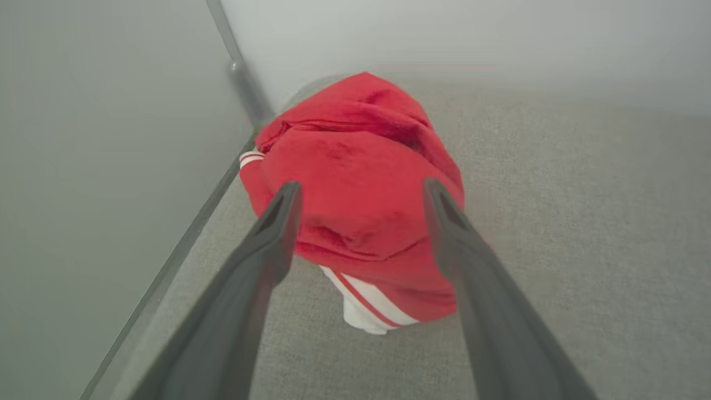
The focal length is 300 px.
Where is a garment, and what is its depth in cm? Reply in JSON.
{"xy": [351, 143], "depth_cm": 17.2}
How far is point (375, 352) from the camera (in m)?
0.19
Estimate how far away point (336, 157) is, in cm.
17.2
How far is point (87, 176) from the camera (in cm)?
35.6
